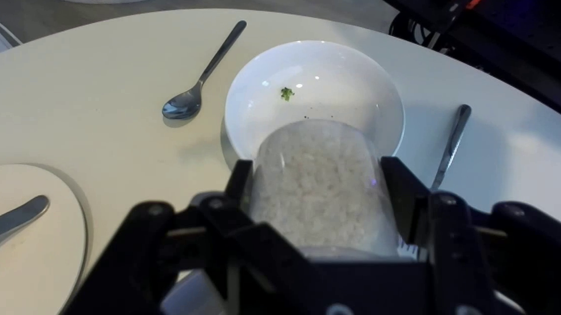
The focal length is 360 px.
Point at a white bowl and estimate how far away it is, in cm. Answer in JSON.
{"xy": [341, 85], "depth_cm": 41.7}
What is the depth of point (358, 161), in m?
0.147
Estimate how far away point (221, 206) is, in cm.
11.9
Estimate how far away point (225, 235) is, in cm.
9.9
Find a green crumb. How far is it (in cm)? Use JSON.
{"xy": [286, 91], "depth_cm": 42.7}
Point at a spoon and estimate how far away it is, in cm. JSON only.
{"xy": [181, 107], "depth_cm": 42.2}
